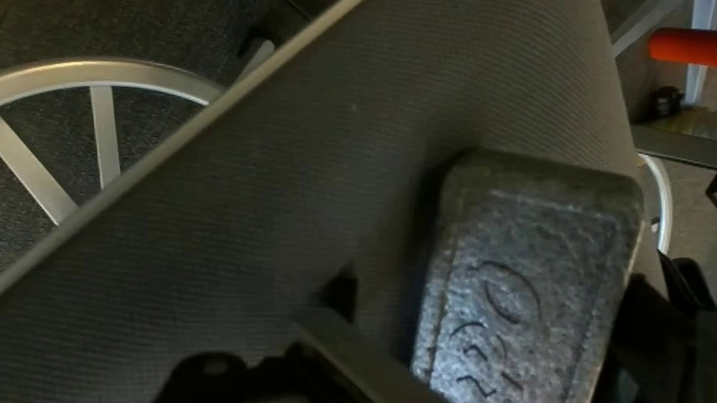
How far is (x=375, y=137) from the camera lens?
15.3cm

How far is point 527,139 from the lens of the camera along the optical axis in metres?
0.189

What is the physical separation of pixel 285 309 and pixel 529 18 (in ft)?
0.361

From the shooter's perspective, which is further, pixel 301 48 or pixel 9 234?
pixel 9 234

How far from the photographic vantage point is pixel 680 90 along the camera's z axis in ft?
4.651

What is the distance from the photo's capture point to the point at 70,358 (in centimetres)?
13.0

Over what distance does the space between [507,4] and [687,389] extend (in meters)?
0.111

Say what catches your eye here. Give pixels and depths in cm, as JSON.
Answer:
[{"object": "chair seat", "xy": [281, 212], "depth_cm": 14.5}, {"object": "duster", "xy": [526, 292], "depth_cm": 14.9}]

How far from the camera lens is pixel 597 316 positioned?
0.142m

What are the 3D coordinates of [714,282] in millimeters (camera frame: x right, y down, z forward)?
(1148, 260, 1832)

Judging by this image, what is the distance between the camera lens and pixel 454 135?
0.550 ft

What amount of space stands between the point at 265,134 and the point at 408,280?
63 millimetres

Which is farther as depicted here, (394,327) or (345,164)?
(394,327)

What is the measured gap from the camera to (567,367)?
0.489 feet

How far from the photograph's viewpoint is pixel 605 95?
8.24 inches

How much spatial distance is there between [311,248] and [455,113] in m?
0.057

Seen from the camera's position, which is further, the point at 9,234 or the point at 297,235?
the point at 9,234

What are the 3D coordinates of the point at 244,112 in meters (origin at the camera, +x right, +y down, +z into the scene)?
(-0.028, -0.022, 0.145)
